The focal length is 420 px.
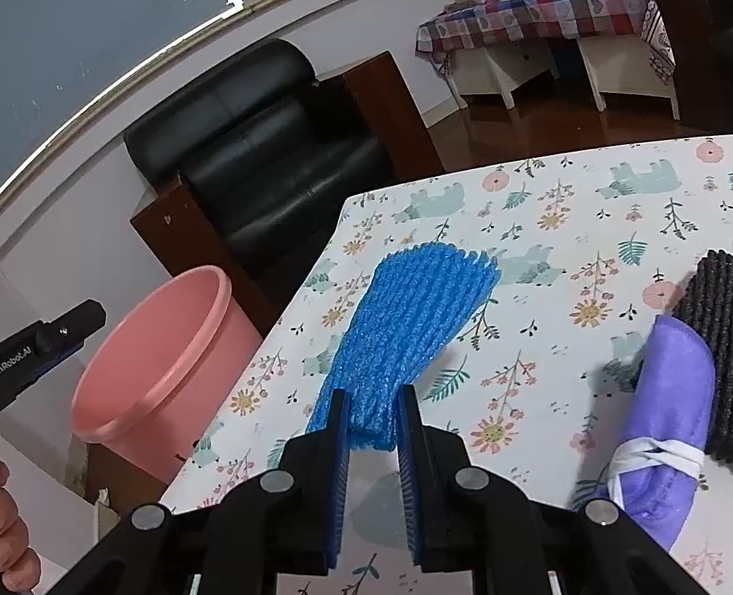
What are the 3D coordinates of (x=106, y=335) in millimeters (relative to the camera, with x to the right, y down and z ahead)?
(-1248, 181, 1737)

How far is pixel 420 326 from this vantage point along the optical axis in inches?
5.77

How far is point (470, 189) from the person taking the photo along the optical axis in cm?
34.6

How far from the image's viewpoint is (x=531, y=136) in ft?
4.93

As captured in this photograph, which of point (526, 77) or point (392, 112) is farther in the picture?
point (526, 77)

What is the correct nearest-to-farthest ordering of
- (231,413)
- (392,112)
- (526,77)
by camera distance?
(231,413)
(392,112)
(526,77)

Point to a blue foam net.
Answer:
(412,324)

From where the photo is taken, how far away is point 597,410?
0.17 meters

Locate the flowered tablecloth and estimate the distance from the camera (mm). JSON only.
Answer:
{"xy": [583, 215], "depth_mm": 262}

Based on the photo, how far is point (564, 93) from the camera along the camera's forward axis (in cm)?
169.0

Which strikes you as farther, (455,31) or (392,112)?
(455,31)

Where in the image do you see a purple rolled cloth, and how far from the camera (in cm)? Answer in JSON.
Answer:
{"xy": [665, 420], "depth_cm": 11.6}

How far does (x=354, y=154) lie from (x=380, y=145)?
0.09m

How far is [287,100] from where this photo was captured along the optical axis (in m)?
1.52

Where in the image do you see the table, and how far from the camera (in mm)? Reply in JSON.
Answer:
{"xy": [286, 470], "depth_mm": 84}

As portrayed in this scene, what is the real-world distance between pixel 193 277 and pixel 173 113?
1337 millimetres

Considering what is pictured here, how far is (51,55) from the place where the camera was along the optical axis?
1.17m

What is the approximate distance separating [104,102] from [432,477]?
1.87 meters

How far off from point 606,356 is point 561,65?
2.26 metres

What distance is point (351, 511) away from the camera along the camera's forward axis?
18.8cm

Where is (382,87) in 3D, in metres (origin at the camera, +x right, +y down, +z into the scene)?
(0.046, -0.630, 1.153)
